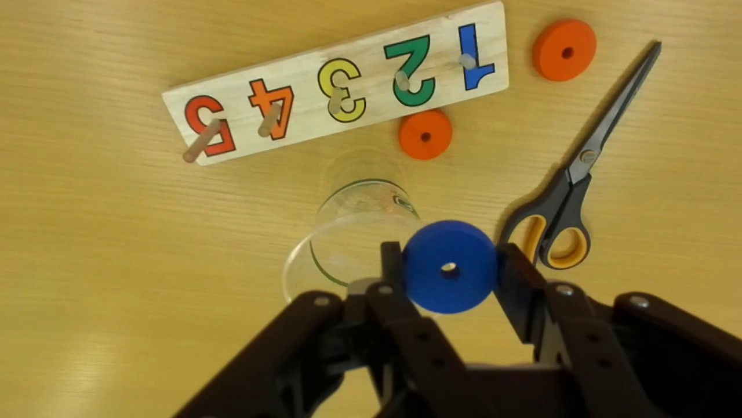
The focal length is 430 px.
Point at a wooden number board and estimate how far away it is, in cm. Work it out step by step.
Pixel: (421, 48)
Endpoints: (180, 131), (506, 43)
Apparent size = sqrt((506 - 180)^2 + (131 - 43)^2) = 338 px
Physical size: about 21.4 cm
Distance = focal length * physical size / apparent size = 430 * 21.4 / 338 = 27.2 cm
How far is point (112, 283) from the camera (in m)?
0.368
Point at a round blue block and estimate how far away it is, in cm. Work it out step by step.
Pixel: (449, 256)
Endpoints: (447, 220), (453, 313)
Apparent size = sqrt((453 - 447)^2 + (313 - 220)^2) = 93 px
Physical size: about 3.6 cm
Distance = focal length * physical size / apparent size = 430 * 3.6 / 93 = 16.6 cm
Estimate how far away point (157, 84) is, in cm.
27.6
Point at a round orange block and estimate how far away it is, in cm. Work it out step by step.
Pixel: (565, 47)
Endpoints: (533, 50), (595, 50)
Apparent size = 595 - 533 = 62 px
Physical size: about 3.7 cm
Distance = focal length * physical size / apparent size = 430 * 3.7 / 62 = 25.7 cm
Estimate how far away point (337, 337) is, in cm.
11.4
